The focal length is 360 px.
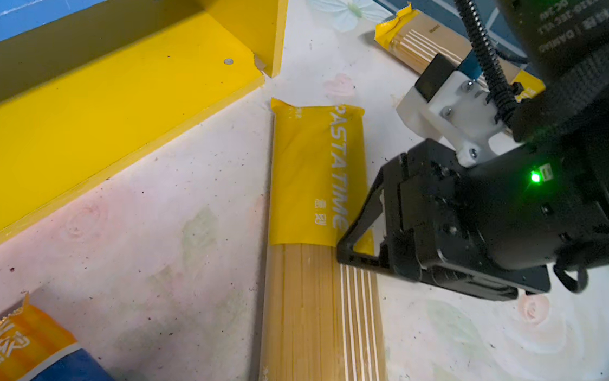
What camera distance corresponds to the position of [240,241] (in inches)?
11.48

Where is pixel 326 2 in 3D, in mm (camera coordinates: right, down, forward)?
(26, -223, 485)

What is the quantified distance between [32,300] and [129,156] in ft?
0.411

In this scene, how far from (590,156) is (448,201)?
2.30 inches

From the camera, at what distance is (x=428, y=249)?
170 mm

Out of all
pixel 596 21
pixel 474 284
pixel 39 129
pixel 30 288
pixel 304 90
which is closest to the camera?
pixel 596 21

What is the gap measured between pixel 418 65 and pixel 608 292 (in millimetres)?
266

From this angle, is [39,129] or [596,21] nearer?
[596,21]

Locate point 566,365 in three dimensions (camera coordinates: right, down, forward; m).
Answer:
(0.199, 0.125, 0.284)

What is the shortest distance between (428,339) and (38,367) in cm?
25.5

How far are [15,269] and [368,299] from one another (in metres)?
0.257

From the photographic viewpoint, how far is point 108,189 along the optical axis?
11.67 inches

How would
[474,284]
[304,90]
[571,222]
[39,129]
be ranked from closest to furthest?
[571,222], [474,284], [39,129], [304,90]

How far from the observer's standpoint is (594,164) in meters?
0.137

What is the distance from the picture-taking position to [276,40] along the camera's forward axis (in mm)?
361

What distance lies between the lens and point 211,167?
0.324 meters

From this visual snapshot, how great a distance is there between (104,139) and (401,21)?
13.49 inches

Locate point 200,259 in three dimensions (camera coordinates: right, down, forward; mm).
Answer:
(-82, 51, 278)

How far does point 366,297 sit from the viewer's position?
259 mm

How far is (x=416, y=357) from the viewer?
267 millimetres

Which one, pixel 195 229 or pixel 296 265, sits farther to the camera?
pixel 195 229

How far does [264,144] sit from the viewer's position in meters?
0.347

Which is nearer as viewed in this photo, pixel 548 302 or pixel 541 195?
pixel 541 195
